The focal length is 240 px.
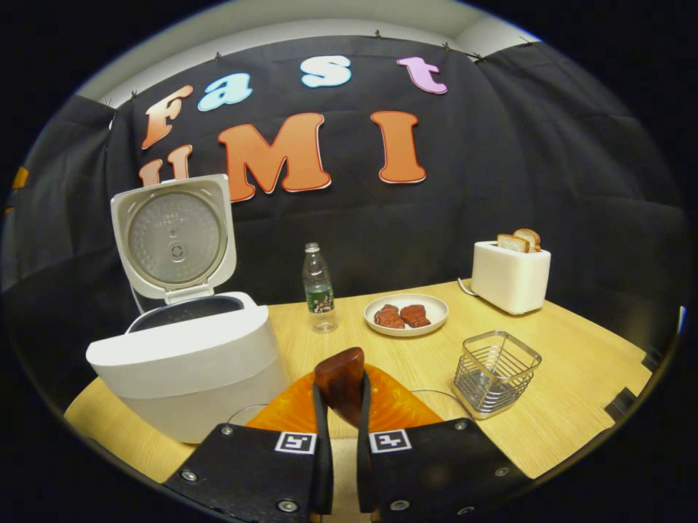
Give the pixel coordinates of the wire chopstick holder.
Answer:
(495, 370)

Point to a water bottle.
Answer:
[319,288]

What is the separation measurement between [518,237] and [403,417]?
1.729 feet

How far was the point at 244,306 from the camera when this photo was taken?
31.5 cm

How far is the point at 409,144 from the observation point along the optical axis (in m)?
0.654

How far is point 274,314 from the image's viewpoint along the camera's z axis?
2.082 ft

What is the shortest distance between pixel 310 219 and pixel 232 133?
443 millimetres

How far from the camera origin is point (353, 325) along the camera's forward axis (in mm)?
525

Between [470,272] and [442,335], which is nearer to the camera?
[442,335]

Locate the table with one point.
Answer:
(571, 393)

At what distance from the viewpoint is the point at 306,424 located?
0.234 ft

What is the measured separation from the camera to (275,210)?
0.674 m

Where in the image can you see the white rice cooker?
(193, 370)

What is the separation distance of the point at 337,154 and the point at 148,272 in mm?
616

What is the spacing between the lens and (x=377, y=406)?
0.278 feet

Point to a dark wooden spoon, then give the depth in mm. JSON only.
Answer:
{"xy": [339, 367], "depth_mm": 106}

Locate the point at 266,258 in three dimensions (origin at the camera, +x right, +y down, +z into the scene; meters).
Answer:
(-0.264, -0.013, 0.711)

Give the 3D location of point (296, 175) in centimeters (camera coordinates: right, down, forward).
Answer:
(-15.7, -29.8, 64.8)

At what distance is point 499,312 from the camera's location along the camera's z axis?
1.515 ft

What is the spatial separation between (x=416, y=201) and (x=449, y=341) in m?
0.499

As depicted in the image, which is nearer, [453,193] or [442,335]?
[442,335]

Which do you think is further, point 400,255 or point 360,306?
point 400,255
